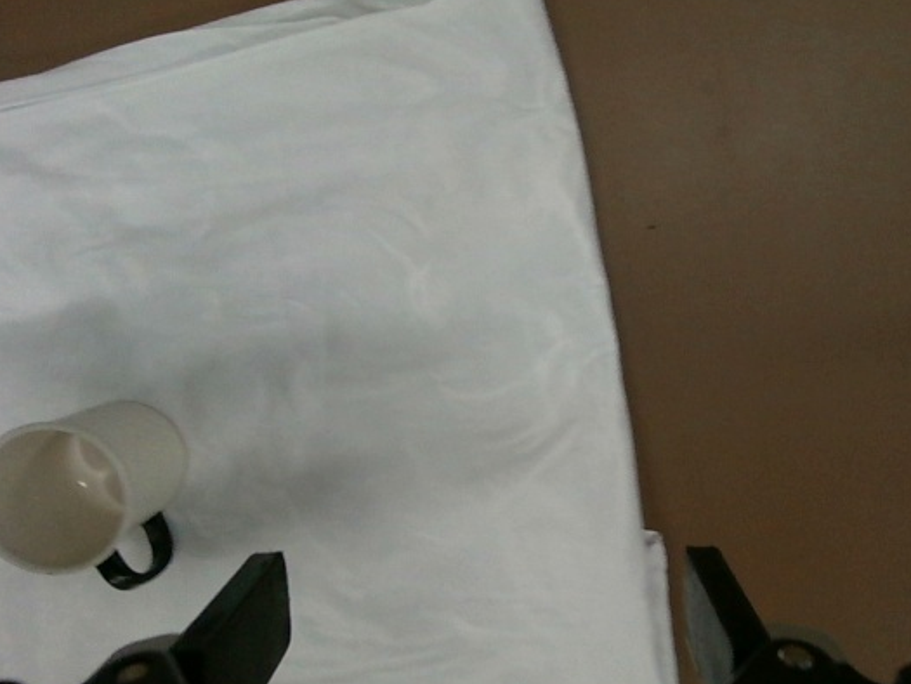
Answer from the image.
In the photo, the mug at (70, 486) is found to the left of the gripper.
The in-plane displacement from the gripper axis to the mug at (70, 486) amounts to 31.3 cm to the left and 9.6 cm down.
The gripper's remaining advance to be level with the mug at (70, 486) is 30.2 cm.
